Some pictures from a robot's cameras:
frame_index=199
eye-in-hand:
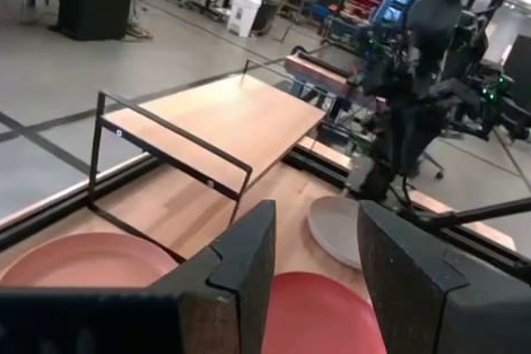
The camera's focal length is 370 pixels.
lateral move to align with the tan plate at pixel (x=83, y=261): 25.1 centimetres left
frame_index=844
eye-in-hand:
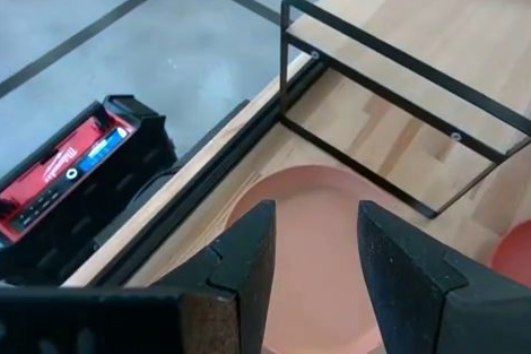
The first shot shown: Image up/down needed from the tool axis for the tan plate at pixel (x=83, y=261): down
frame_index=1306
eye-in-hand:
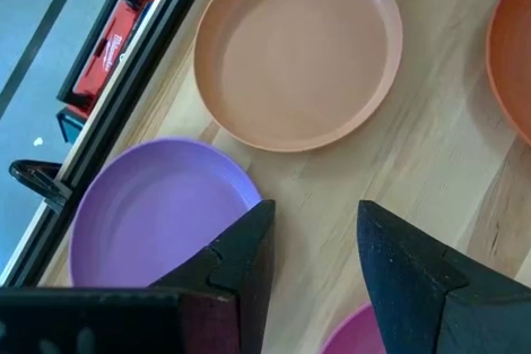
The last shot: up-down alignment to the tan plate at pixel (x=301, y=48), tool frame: 3.2 centimetres up
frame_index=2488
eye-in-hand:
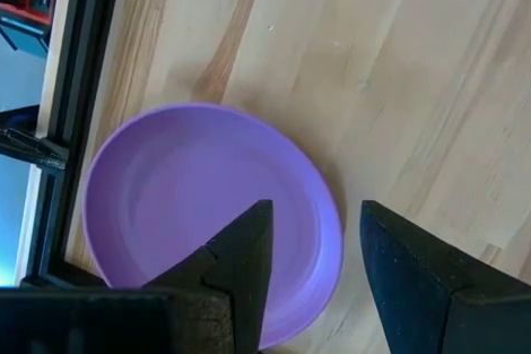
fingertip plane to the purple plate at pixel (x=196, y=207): 15.9 centimetres
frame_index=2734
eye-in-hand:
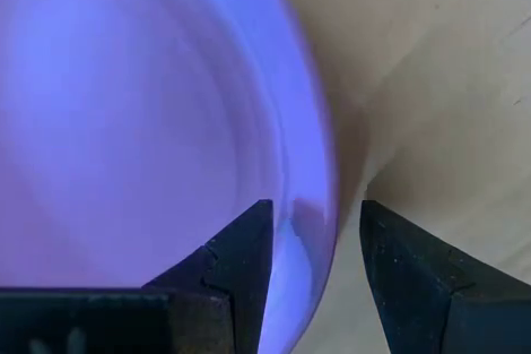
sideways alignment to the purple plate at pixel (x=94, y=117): 7.6 centimetres left
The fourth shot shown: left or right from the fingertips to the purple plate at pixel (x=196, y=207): left
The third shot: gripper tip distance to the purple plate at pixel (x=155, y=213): 27.2 centimetres
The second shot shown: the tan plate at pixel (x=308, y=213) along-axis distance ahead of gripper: 24.5 centimetres
